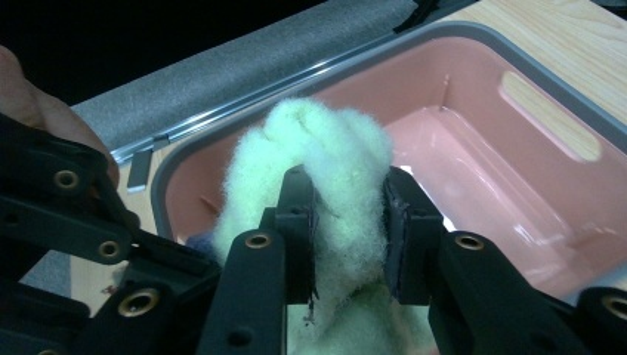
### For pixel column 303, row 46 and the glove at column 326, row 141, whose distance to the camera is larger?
Pixel column 303, row 46

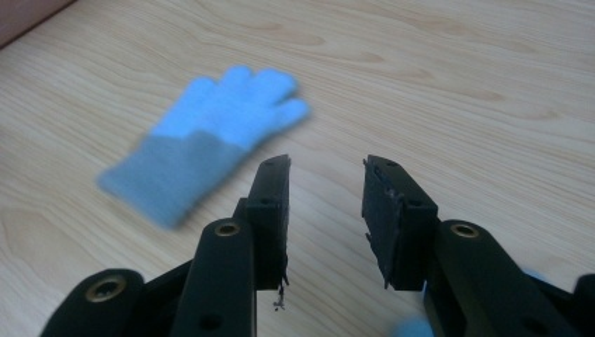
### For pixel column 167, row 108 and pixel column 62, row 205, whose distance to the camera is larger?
Pixel column 167, row 108

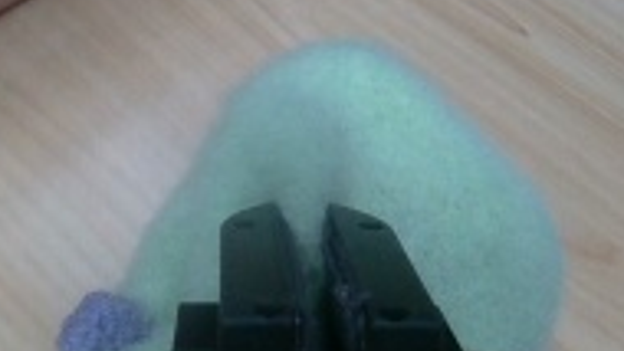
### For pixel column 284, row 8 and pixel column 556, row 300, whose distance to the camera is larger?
Pixel column 284, row 8

